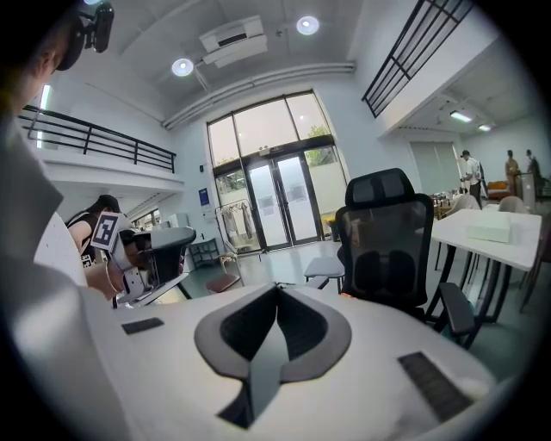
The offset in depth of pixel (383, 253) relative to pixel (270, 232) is -9 ft.
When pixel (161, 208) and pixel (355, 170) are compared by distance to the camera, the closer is pixel (355, 170).
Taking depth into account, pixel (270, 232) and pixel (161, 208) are 12 ft apart.
